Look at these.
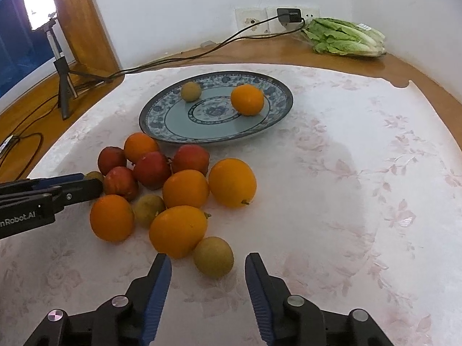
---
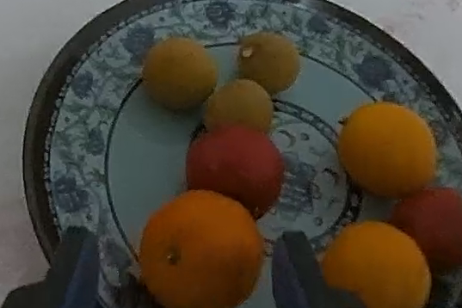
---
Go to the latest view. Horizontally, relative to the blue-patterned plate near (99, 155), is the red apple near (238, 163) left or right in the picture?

Right.

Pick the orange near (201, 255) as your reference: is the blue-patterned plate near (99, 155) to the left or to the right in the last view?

Left.

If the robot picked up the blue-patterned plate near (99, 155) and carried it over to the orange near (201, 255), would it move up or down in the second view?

Down.

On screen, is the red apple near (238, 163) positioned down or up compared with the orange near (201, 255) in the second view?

Up.

